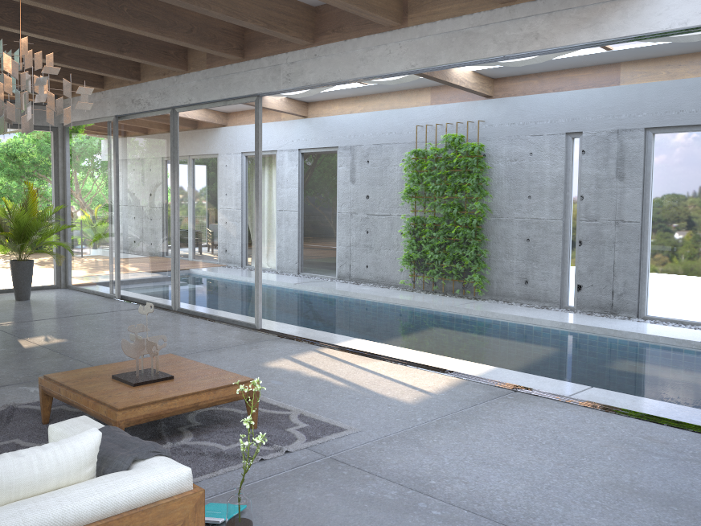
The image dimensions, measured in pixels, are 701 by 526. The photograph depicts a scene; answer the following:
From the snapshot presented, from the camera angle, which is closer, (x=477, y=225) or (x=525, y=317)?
(x=525, y=317)

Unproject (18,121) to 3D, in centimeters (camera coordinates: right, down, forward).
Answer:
(-187, -80, 395)

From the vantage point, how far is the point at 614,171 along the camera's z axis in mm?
9552

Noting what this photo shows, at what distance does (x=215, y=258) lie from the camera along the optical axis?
29.5ft

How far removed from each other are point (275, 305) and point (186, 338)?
292 cm

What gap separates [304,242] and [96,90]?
5.03 meters

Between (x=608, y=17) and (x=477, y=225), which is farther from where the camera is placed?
(x=477, y=225)

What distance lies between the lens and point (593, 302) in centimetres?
988

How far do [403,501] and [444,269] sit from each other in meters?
7.77

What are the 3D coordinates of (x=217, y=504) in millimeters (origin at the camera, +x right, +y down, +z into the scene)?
(-676, 1226, 3630)

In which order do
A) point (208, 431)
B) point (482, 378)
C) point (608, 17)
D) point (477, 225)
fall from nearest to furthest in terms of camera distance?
1. point (208, 431)
2. point (608, 17)
3. point (482, 378)
4. point (477, 225)

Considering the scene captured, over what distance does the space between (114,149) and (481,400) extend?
7.17m

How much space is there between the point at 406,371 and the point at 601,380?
1.78m

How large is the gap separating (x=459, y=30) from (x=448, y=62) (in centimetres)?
28

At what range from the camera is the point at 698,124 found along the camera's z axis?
346 inches

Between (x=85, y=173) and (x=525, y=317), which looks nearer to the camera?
(x=525, y=317)

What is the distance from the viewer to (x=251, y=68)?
8.00 m

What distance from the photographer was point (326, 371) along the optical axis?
6.47 meters

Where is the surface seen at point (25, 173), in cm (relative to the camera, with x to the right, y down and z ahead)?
(-525, -145, 1136)

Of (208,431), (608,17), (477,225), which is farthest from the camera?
(477,225)

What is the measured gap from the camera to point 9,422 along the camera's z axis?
489cm

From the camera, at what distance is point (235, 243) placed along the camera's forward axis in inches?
341

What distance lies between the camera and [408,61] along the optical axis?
644 centimetres
